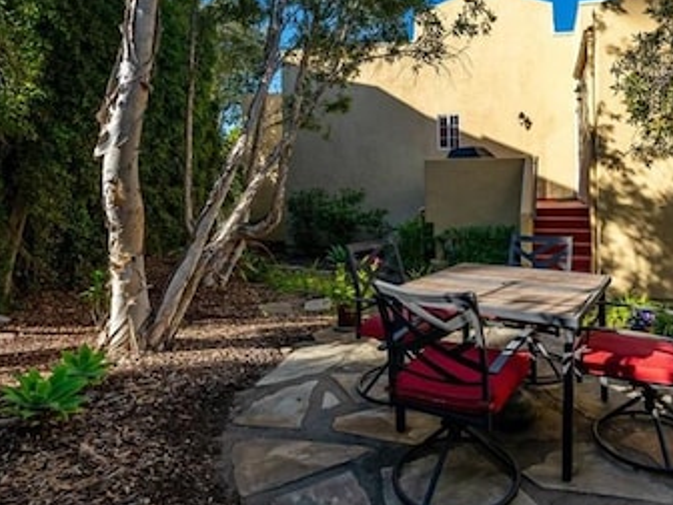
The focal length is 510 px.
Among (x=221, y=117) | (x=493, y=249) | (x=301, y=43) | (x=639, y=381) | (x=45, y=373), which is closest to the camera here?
(x=639, y=381)

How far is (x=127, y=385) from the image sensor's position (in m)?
3.74

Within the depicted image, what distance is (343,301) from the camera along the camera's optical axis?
5196 millimetres

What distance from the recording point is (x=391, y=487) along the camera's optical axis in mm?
2502

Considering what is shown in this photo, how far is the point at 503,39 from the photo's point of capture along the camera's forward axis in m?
11.9

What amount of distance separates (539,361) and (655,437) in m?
1.34

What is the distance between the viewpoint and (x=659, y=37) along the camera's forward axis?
4.55 metres

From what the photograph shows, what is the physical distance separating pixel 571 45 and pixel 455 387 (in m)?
11.6

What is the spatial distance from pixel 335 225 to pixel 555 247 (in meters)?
7.35

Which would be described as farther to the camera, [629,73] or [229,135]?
[229,135]

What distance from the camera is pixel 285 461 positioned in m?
2.82

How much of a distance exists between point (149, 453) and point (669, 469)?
261cm

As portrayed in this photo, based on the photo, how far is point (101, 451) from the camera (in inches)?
115

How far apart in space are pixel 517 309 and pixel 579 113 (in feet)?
29.5

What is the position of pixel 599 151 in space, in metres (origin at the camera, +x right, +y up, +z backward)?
(3.56, 1.36, -6.21)

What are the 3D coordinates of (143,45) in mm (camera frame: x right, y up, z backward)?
(-1280, 1469, -3908)

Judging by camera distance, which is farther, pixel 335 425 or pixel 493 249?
pixel 493 249

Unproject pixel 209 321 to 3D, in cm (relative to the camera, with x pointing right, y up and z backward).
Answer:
(-118, -67, -569)

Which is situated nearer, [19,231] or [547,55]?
[19,231]

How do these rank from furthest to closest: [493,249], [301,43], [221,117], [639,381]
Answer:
[221,117], [493,249], [301,43], [639,381]

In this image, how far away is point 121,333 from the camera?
4362 mm

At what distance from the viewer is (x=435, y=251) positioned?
8.15 m

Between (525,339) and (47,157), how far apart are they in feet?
17.8
